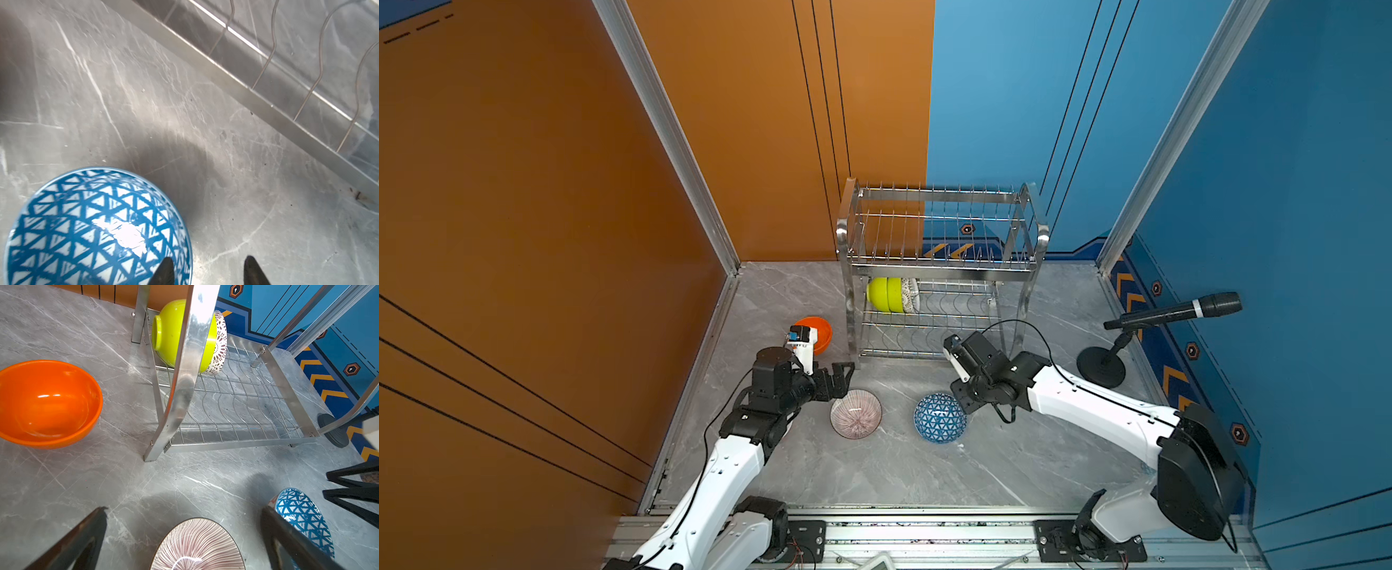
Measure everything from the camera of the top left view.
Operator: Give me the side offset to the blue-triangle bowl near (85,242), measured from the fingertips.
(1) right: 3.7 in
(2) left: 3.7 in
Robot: 2
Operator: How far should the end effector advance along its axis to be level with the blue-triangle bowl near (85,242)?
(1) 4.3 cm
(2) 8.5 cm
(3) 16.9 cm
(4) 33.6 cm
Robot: 1
